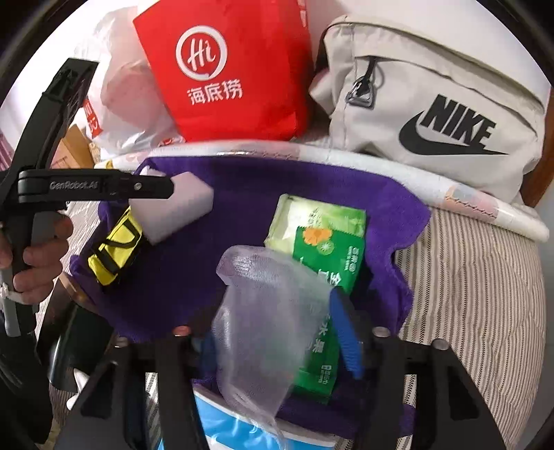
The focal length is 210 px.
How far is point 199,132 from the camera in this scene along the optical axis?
309 mm

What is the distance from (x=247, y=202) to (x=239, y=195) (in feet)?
0.054

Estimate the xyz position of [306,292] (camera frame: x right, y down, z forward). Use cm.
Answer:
(1.5, 3.5, 12.6)

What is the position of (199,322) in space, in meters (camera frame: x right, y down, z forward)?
(-0.035, 0.037, 0.082)

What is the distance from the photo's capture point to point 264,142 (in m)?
0.239

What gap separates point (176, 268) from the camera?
0.193 meters

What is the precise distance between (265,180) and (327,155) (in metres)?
0.069

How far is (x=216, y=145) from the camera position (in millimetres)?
248

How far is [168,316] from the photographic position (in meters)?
0.165

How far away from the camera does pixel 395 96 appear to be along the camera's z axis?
0.160 metres

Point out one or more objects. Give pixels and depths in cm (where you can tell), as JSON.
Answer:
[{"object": "striped bedding", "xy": [477, 276]}, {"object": "clear mesh bag", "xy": [263, 312]}, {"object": "grey Nike bag", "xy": [432, 114], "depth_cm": 14.9}]

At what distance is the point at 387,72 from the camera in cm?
15.2

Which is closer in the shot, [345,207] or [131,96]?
[345,207]

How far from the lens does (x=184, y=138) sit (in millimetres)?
338

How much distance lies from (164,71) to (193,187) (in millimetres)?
219

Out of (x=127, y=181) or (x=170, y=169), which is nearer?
(x=127, y=181)

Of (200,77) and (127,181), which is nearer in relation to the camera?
(127,181)

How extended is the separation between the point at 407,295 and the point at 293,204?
0.117 metres
